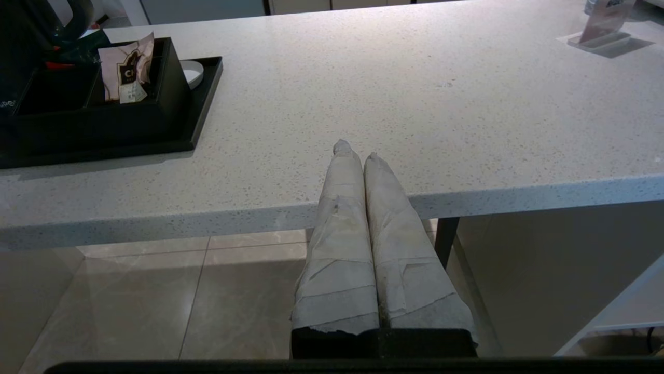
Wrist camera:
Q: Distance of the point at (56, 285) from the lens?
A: about 50.4 inches
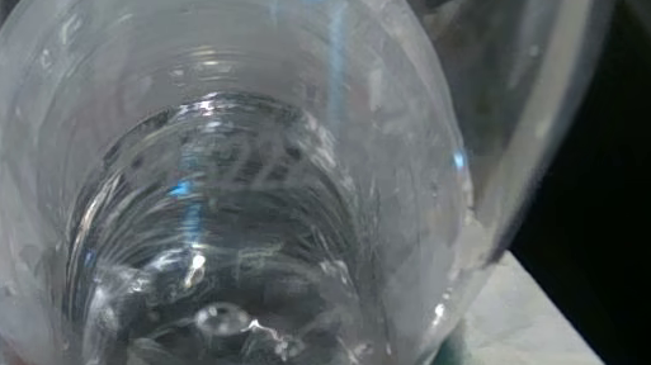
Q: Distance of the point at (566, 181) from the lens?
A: about 9.2 inches
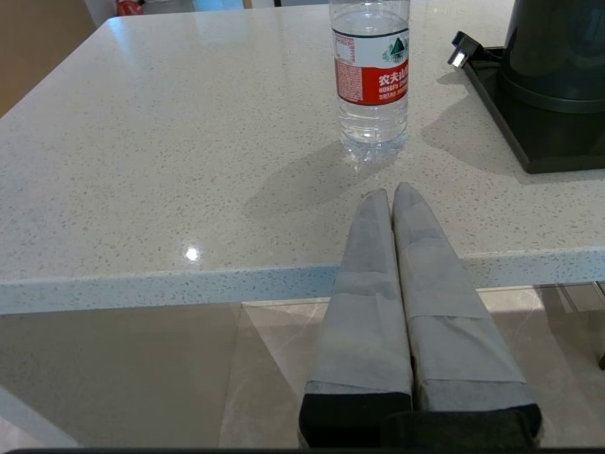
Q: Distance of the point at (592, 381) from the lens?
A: about 43.2 inches
